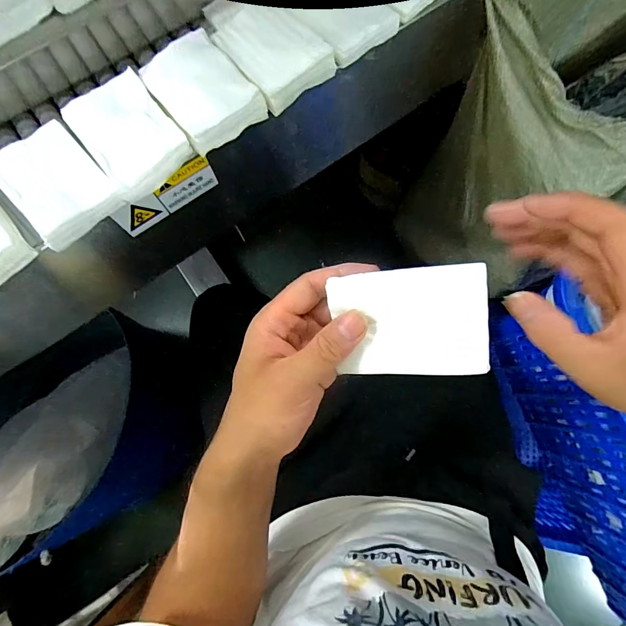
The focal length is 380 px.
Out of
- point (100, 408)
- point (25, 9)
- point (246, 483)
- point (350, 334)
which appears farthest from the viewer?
point (100, 408)

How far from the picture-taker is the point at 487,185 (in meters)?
0.56

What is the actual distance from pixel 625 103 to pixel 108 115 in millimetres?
951

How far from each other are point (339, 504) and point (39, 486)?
485 mm

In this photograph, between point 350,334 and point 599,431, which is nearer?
point 350,334

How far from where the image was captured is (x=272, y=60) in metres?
0.34

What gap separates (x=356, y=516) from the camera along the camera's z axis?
44.2 centimetres

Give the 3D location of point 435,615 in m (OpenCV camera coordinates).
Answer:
(0.085, 0.211, 0.268)

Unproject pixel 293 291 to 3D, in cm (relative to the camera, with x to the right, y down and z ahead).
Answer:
(-1.4, -1.5, 26.9)

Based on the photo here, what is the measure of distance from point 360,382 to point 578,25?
2.219ft

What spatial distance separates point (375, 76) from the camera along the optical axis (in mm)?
879

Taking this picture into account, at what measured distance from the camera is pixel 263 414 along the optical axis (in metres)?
0.24

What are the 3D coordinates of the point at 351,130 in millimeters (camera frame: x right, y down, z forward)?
(95, -459, 950)

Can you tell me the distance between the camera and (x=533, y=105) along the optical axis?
45.6cm

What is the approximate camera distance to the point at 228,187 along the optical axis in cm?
102.8

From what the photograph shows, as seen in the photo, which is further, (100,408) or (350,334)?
(100,408)

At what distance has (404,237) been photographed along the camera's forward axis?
2.859ft

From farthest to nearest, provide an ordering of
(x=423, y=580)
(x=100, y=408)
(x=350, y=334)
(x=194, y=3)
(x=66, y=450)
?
(x=100, y=408) → (x=66, y=450) → (x=194, y=3) → (x=423, y=580) → (x=350, y=334)

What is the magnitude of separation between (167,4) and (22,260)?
1.227ft

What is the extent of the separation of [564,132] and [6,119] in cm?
67.0

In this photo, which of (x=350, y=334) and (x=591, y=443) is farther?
(x=591, y=443)

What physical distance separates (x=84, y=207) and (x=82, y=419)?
0.56m

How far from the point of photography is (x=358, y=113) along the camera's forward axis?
922 millimetres
